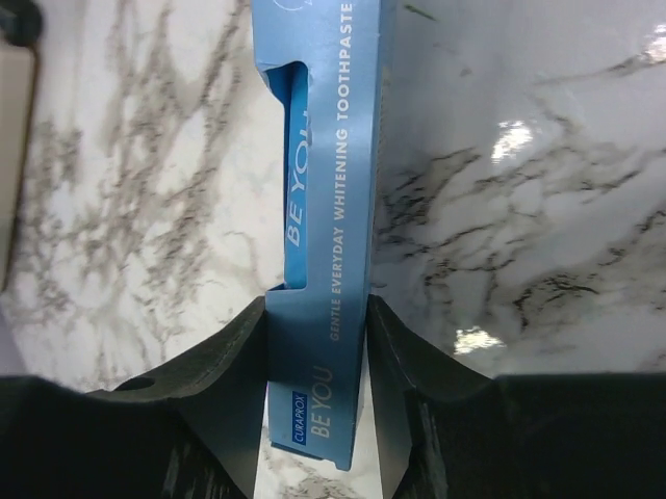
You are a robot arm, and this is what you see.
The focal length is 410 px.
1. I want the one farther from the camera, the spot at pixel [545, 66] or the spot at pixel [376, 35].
Farther: the spot at pixel [545, 66]
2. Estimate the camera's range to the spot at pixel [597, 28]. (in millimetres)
About 103mm from the camera.
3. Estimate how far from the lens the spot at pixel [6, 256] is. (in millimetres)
It's roughly 536mm from the lens.
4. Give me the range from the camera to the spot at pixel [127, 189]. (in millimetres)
Depth: 287mm.
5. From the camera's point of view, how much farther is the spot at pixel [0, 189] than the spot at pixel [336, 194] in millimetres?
Around 319mm, I think.
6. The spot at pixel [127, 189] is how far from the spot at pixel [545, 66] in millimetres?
Roughly 270mm.
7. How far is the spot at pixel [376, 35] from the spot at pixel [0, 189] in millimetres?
That's roughly 493mm.
